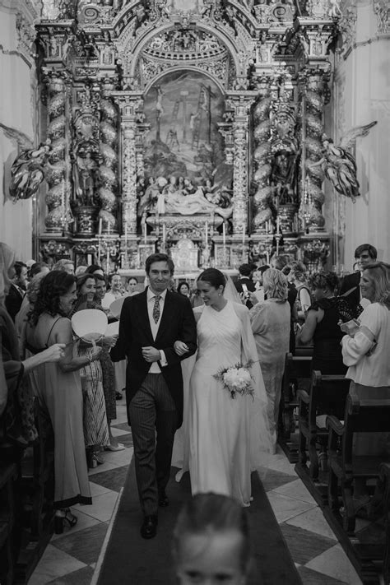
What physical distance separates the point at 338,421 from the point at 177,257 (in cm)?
1262

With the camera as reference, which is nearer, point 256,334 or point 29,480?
point 29,480

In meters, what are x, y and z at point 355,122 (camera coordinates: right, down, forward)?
(3.64, -3.88, 14.25)

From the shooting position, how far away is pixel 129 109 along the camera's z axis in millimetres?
17453

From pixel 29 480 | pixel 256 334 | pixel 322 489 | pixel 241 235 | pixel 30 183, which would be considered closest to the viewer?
pixel 29 480

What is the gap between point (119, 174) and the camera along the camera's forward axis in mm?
17578

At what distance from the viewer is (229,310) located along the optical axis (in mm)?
5051

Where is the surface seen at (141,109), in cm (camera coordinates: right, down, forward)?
(-153, -529, 1805)

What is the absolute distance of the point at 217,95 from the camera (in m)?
18.1

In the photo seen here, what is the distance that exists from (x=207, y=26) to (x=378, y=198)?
7.53m

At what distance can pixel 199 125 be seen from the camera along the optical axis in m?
18.2

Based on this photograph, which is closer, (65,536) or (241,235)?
(65,536)

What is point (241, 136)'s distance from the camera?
1744 centimetres

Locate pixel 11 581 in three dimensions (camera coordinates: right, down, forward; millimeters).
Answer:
(-1027, 1613, 3494)

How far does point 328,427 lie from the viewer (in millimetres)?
4949

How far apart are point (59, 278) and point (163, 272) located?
768 mm

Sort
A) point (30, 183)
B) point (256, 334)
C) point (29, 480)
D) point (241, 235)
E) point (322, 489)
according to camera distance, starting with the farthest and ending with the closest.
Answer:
1. point (241, 235)
2. point (30, 183)
3. point (256, 334)
4. point (322, 489)
5. point (29, 480)

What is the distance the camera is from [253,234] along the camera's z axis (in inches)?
679

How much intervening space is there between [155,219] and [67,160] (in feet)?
9.20

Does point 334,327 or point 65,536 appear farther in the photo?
point 334,327

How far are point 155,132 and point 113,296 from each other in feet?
32.4

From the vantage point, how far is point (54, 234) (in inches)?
626

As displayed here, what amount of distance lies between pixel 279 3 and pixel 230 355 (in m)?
15.3
